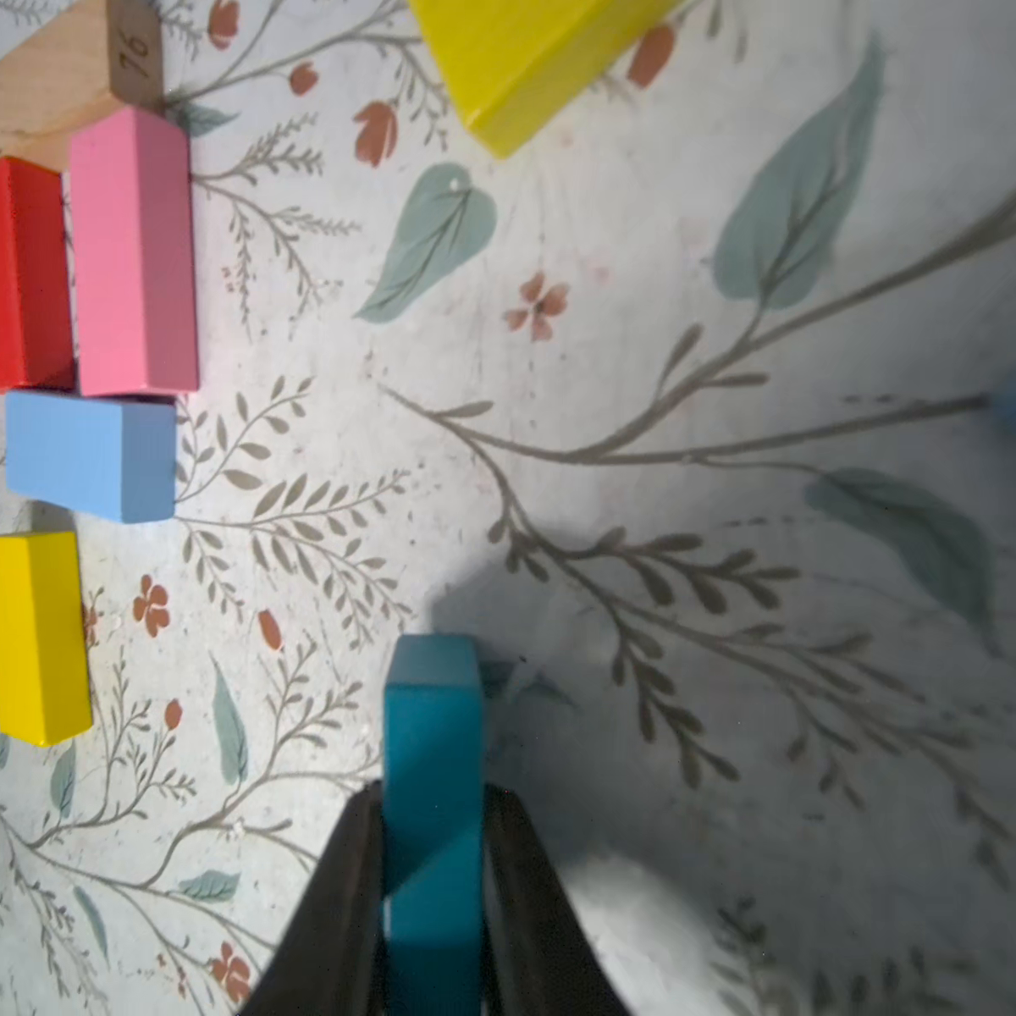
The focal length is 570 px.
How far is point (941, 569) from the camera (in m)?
0.073
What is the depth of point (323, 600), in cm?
12.9
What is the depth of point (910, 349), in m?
0.074
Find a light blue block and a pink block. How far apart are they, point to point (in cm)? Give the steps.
Light blue block: at (89, 450), depth: about 14.7 cm
Pink block: at (129, 153), depth: about 13.1 cm
Gap in the image plane: about 6.5 cm
Depth gap = 14.7 - 13.1 = 1.6 cm
Total distance = sqrt(gap in the image plane^2 + depth gap^2) = sqrt(6.5^2 + 1.6^2) = 6.7 cm
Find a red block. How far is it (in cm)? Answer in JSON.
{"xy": [10, 196], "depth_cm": 16.2}
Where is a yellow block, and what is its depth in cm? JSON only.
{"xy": [33, 565], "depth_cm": 17.1}
